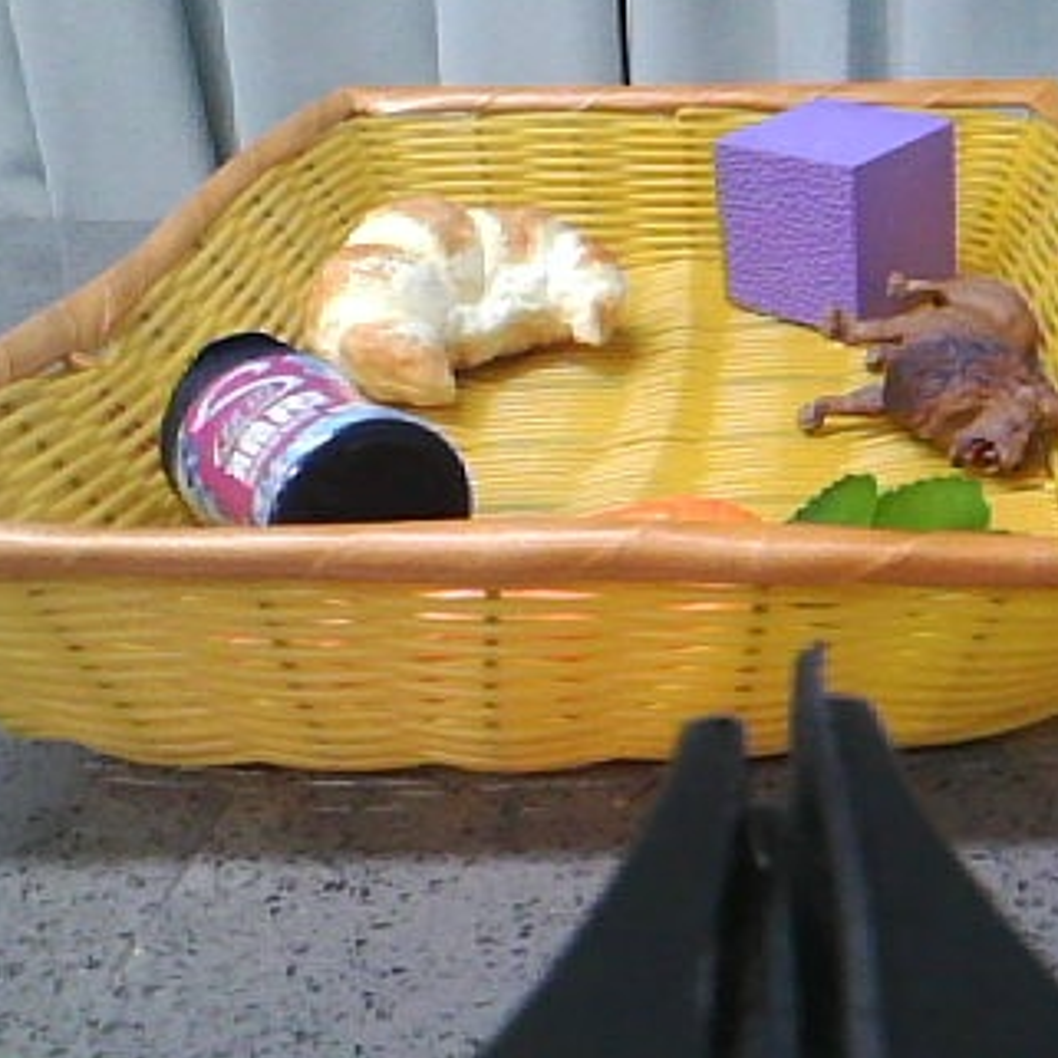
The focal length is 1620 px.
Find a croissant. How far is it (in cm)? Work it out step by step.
Pixel: (459, 288)
Edges: (420, 199), (482, 362)
Apparent size = sqrt((482 - 420)^2 + (362 - 199)^2) = 174 px
Actual size: about 5.6 cm
Depth = focal length * actual size / apparent size = 1620 * 5.6 / 174 = 52.1 cm
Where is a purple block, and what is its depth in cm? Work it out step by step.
Pixel: (835, 205)
Edges: (720, 214), (954, 214)
Apparent size = 954 - 720 = 234 px
Actual size: about 8.0 cm
Depth = focal length * actual size / apparent size = 1620 * 8.0 / 234 = 55.4 cm
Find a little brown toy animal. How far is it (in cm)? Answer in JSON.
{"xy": [960, 377], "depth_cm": 43.9}
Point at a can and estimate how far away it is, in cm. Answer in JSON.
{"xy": [304, 446], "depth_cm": 34.6}
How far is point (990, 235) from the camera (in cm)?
59.6
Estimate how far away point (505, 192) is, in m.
0.615
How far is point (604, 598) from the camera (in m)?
0.271
